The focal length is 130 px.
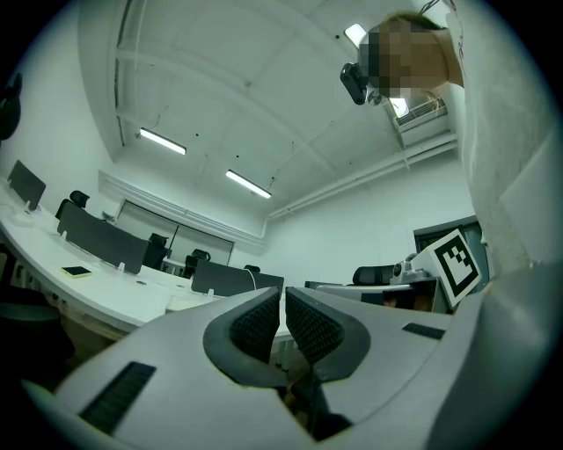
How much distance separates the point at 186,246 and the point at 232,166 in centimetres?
279.4

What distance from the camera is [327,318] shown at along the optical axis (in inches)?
2.38

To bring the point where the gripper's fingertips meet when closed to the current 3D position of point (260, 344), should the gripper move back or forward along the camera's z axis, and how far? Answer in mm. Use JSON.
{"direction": "back", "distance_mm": 36}

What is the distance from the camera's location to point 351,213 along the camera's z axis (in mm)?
2565

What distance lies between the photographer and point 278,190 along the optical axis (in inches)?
153.07

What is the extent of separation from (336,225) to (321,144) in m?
1.718

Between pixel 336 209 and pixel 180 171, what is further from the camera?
pixel 180 171

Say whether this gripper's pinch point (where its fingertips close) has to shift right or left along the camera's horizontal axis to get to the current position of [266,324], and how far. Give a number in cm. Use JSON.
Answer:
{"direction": "left", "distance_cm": 1.9}

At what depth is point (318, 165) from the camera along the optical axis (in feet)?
9.469

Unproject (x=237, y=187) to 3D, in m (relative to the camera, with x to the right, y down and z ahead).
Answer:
(-1.343, -1.089, 3.961)

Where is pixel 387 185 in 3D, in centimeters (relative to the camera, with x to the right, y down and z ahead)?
(204.9, -72.1, 209.9)

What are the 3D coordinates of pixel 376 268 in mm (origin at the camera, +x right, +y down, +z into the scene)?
(733, 357, 864)

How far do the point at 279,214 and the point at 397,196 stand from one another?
10.589ft

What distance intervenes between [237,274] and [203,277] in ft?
0.843

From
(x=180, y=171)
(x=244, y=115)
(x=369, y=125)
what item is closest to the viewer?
(x=369, y=125)

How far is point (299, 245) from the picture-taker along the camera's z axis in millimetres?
3389

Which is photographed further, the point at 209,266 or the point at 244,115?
the point at 244,115

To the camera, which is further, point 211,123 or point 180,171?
point 180,171

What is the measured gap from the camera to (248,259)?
175.00 inches

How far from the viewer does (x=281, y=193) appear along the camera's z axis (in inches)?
158.21

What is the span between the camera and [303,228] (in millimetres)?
3532

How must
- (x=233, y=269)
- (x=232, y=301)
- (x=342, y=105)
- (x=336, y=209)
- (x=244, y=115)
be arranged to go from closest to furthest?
(x=232, y=301) → (x=233, y=269) → (x=342, y=105) → (x=244, y=115) → (x=336, y=209)

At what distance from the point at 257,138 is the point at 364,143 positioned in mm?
2171

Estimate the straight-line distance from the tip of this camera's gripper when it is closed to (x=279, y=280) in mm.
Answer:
1214

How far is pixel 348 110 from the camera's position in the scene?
1.659 m

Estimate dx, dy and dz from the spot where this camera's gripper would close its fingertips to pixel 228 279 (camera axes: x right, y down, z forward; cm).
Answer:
(-41.4, 39.2, 82.6)

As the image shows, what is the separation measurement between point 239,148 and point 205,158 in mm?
1064
